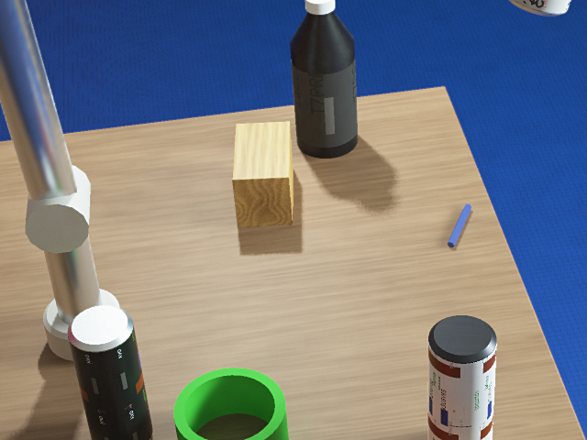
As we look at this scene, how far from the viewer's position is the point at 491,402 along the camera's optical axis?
42.68 inches

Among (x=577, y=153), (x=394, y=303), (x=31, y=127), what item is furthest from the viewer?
(x=577, y=153)

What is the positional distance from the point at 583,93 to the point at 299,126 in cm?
130.0

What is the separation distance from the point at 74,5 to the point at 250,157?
174.4 cm

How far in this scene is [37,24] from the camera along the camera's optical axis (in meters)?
2.955

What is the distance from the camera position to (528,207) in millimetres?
2367

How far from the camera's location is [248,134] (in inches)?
55.35

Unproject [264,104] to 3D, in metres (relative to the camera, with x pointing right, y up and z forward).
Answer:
(-0.057, 0.228, 2.664)

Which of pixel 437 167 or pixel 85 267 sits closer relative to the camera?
pixel 85 267

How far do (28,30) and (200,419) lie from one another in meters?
0.363

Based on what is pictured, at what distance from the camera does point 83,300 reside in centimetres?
121.8

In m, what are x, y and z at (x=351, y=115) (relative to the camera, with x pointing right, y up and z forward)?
(0.062, 0.112, 1.449)

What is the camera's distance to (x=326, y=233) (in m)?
1.370

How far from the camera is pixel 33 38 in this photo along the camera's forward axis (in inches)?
41.76

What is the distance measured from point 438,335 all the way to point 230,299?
30.2 centimetres

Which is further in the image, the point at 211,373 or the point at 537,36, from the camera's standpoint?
the point at 537,36

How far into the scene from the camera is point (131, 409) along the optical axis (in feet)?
3.682
